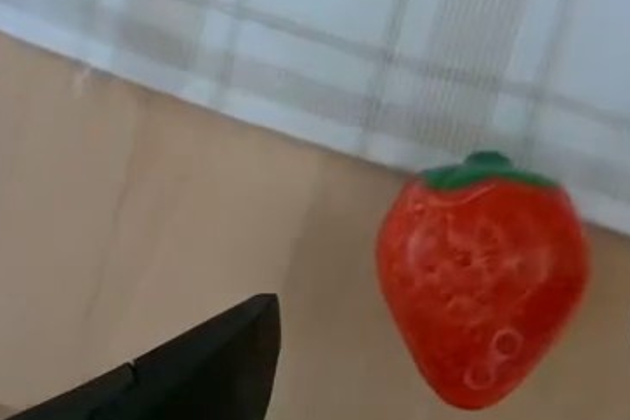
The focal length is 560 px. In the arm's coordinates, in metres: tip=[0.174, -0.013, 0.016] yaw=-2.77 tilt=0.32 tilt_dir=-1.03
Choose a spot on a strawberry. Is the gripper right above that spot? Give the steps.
Strawberry: pixel (479, 302)
Spot straight below the gripper: (444, 320)
Error right in the image ≈ 0.005 m
Error up in the image ≈ 0.005 m
Image right, in the arm's axes = (cos(yaw), sin(yaw)) = (cos(-2.77), sin(-2.77)) = (-0.932, -0.363)
Image up, in the arm's axes = (-sin(yaw), cos(yaw)) = (0.363, -0.932)
Move = error right × image right + error up × image up = 0.005 × (-0.932, -0.363) + 0.005 × (0.363, -0.932) = (-0.003, -0.006) m
Target = tip + move = (0.174, -0.013) + (-0.003, -0.006) = (0.171, -0.019) m
Distance to move = √((-0.003)² + (-0.006)²) = 0.007 m
Lined up (within 0.02 m)? 0.007 < 0.02, so yes
